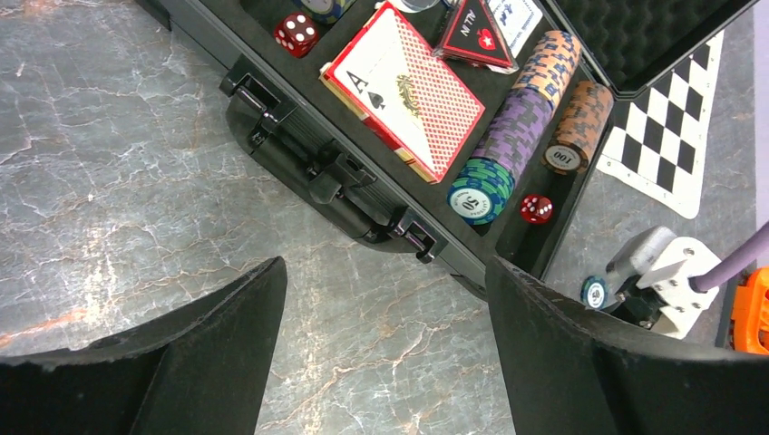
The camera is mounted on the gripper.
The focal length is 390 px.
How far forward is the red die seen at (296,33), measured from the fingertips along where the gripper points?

Approx. 131 millimetres

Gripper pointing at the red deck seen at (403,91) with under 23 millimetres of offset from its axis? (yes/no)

Yes

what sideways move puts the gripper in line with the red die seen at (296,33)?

48 millimetres left

